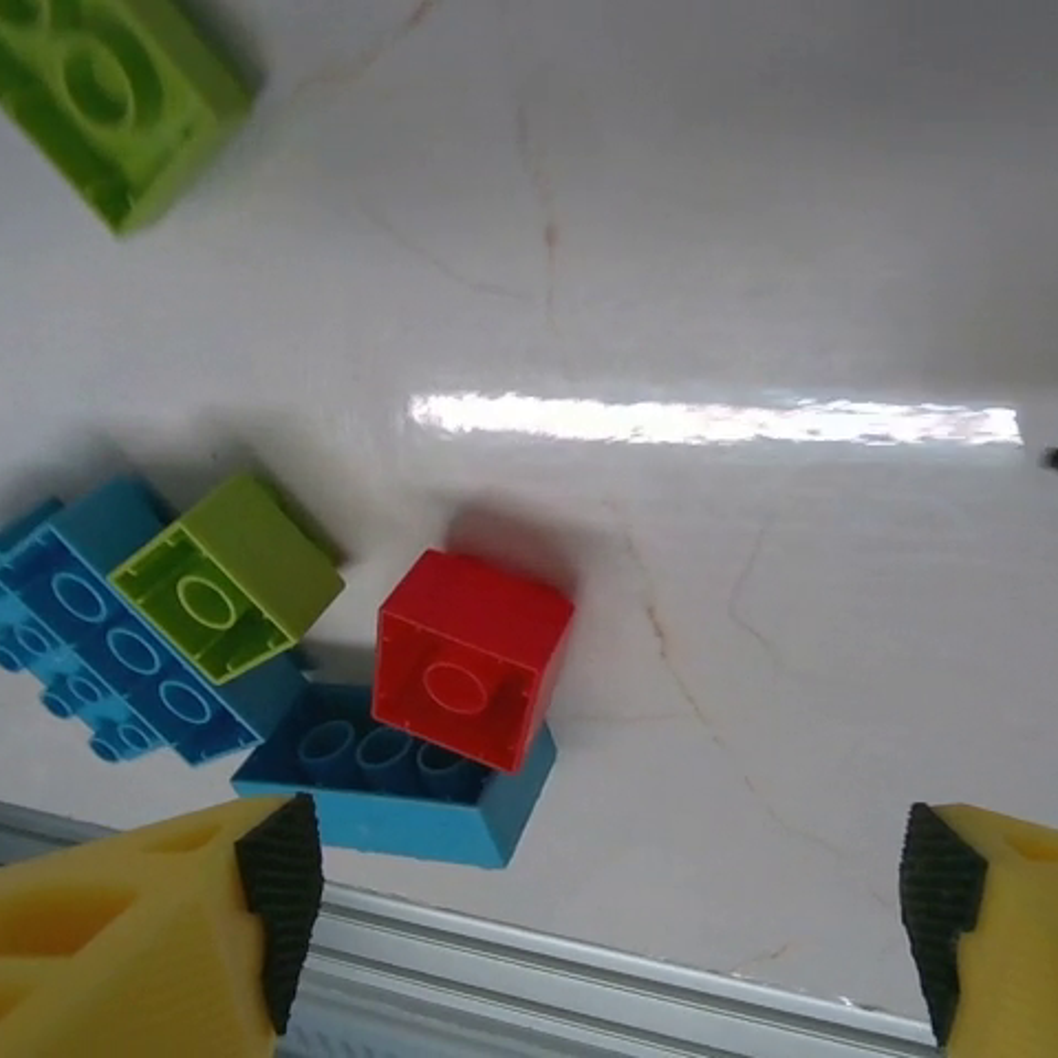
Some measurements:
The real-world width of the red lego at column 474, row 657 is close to 3.3 cm.
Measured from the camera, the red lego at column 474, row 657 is 16.0 cm away.
